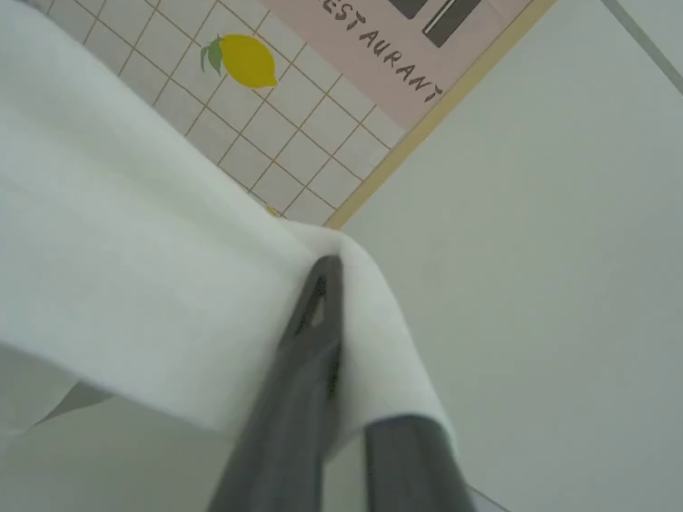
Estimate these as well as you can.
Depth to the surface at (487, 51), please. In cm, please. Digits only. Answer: 45.8
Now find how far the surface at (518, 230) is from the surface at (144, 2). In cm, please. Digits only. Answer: 62.0
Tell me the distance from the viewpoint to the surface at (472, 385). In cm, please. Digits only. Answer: 91.8
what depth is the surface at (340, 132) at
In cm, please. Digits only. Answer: 50.4
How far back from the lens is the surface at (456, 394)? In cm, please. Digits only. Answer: 93.2
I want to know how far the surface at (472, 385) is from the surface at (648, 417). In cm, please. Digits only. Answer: 37.8
